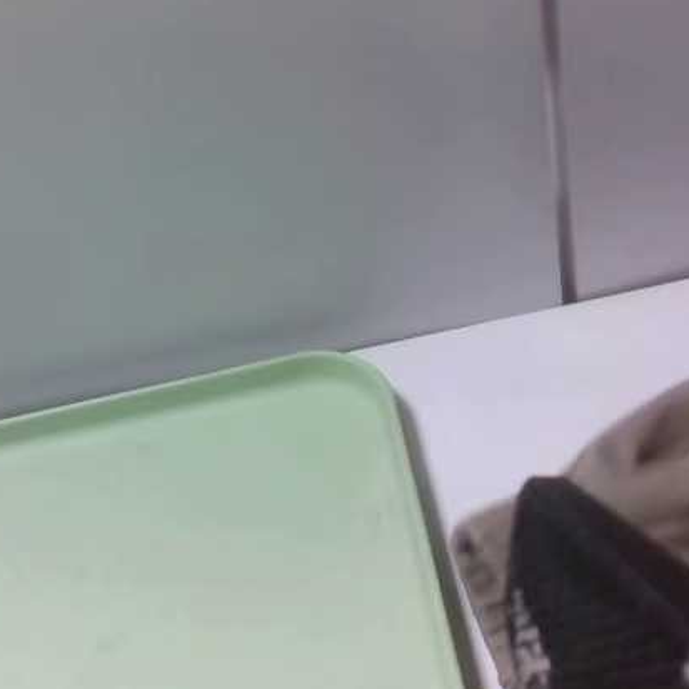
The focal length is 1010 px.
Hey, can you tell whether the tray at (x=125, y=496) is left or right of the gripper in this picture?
Left
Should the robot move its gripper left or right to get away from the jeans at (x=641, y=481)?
Left
